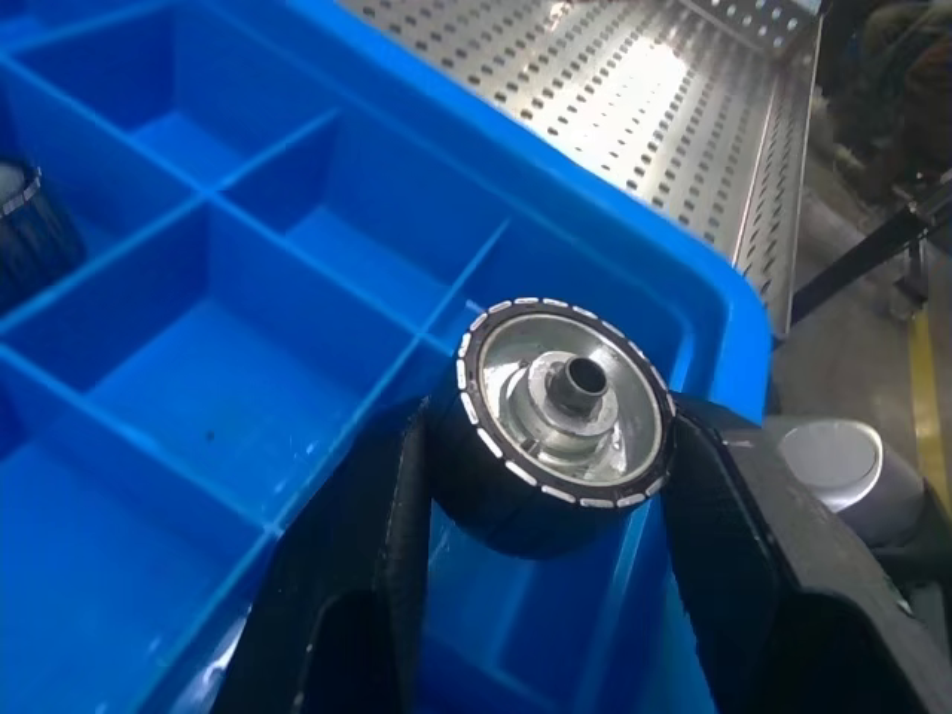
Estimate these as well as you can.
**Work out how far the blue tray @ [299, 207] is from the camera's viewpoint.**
about 17.1cm

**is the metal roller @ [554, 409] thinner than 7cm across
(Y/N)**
Y

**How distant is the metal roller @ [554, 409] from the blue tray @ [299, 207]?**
about 11.7cm

